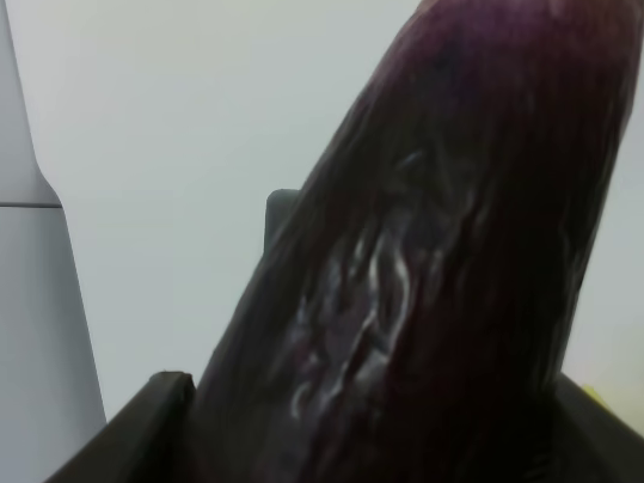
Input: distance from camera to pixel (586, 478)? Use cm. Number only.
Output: 9.2
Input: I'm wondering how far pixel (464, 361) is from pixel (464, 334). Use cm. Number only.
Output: 0.3
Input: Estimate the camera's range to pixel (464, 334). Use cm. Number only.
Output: 8.4
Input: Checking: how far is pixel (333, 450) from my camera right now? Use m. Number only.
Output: 0.082
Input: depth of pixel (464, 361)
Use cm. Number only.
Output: 8.4
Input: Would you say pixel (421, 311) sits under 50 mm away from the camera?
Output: no
